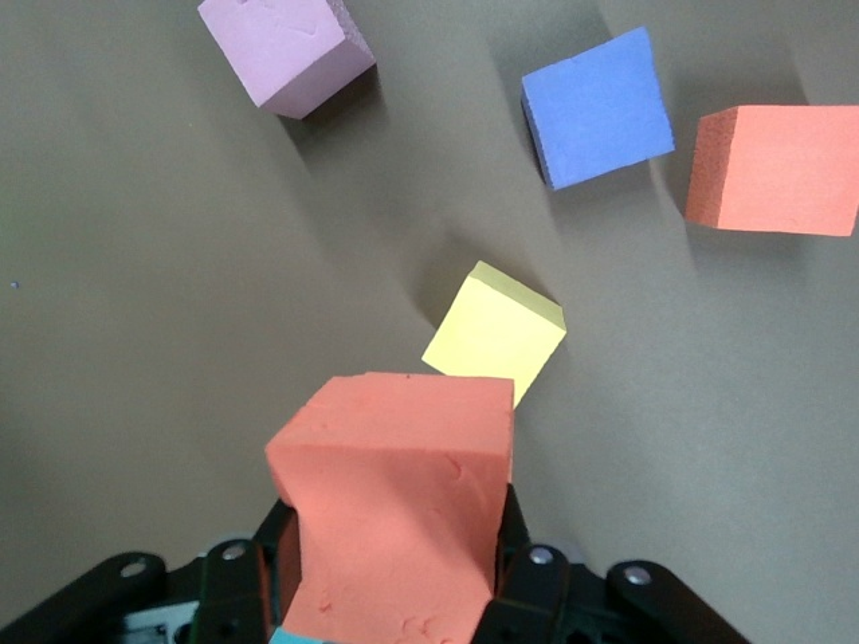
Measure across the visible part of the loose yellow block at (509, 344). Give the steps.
True span ≈ 6.3 cm
Edge pixels: (449, 309), (544, 364)
Apparent span = √((544 − 449)² + (364 − 309)²) = 110 px
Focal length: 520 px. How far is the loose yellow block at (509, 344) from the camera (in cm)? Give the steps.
Distance = focal length × true span / apparent span = 520 × 6.3 / 110 = 29.8 cm
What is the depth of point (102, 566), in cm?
10.7
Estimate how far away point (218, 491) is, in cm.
44.1
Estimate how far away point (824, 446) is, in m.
0.342
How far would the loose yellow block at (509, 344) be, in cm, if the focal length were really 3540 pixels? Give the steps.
Distance = focal length × true span / apparent span = 3540 × 6.3 / 110 = 202.7 cm
